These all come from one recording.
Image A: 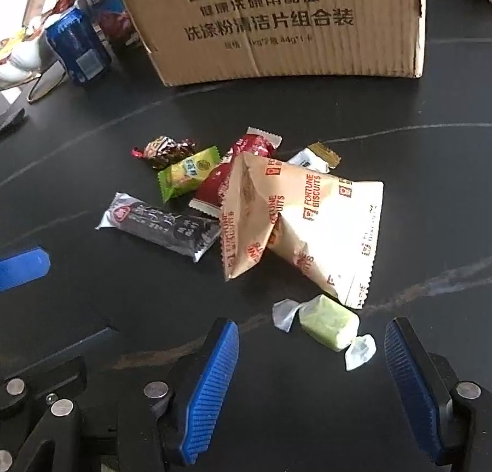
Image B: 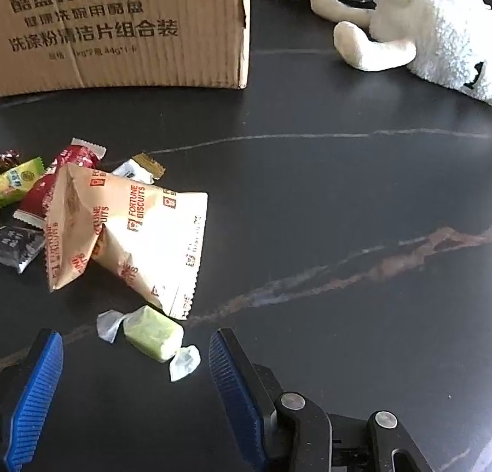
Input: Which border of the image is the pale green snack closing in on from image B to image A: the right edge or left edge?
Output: right edge
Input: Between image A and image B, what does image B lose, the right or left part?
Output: left
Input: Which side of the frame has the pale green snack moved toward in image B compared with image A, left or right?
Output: left
